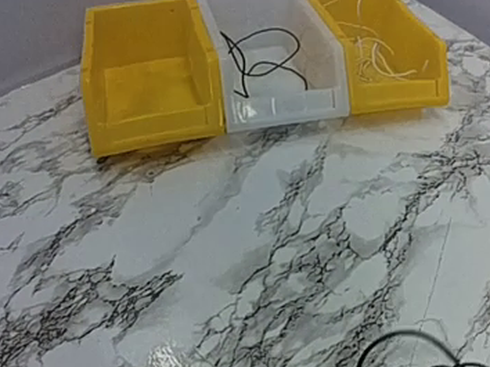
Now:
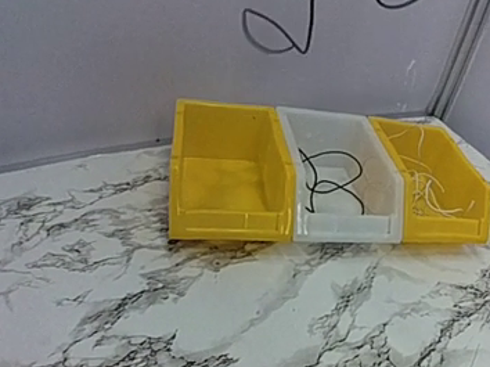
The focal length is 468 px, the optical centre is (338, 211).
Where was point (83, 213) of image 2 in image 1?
[9, 153]
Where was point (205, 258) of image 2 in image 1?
[137, 170]
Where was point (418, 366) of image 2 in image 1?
[384, 250]
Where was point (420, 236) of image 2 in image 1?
[371, 105]
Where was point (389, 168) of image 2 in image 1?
[325, 36]
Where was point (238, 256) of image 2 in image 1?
[173, 161]
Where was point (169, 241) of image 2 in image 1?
[98, 161]
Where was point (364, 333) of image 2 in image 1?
[319, 221]
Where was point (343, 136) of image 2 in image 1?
[275, 11]
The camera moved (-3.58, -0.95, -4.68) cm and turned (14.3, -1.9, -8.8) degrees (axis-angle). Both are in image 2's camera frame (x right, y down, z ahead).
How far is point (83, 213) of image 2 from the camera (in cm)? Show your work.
Match in image 1: (9, 153)
Lens distortion: too large to triangulate
Depth ≈ 44.2 cm
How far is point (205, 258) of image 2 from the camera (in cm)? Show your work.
Match in image 1: (137, 170)
Lens distortion: too large to triangulate
Depth ≈ 44.5 cm
